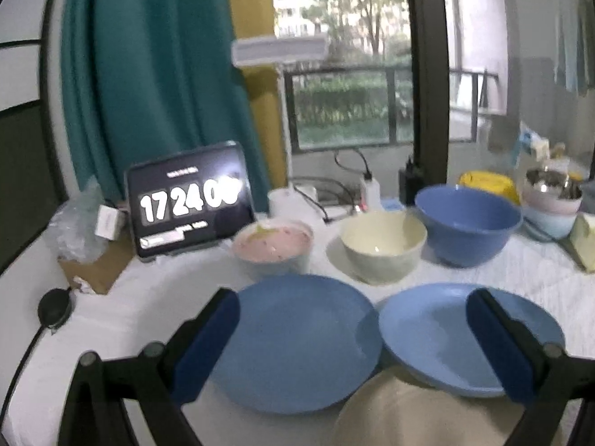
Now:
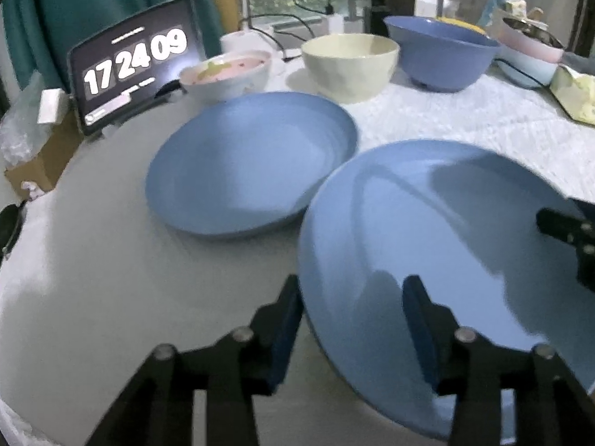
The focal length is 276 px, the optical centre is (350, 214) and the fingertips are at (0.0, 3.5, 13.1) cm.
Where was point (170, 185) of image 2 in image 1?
[228, 355]
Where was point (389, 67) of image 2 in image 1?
[418, 250]
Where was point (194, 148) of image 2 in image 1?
[247, 323]
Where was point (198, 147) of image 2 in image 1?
[251, 323]
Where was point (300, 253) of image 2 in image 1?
out of view
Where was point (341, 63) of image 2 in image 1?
[374, 260]
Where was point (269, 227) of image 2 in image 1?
[313, 411]
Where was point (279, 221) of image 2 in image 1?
[321, 409]
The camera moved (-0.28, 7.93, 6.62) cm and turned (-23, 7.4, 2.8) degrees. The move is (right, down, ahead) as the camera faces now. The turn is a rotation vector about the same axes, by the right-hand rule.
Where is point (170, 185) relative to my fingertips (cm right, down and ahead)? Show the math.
Same point in image 1: (228, 355)
Lens distortion: too large to triangulate
Estimated depth: about 20.5 cm
Right of the camera: about -15.9 cm
Down from the camera: about -2.5 cm
From the fingertips = (right, down, depth) - fingertips = (-15.9, -2.5, 20.5) - (0.0, 3.5, 13.1) = (-15.9, -6.0, 7.4) cm
Between the fingers? no
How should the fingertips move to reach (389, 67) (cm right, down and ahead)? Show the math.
Same point in image 1: (418, 250)
Lens distortion: too large to triangulate
Estimated depth: about 27.8 cm
Right of the camera: about 4.5 cm
Down from the camera: about -16.7 cm
From the fingertips = (right, down, depth) - fingertips = (4.5, -16.7, 27.8) - (0.0, 3.5, 13.1) = (4.5, -20.2, 14.7) cm
Between the fingers? no
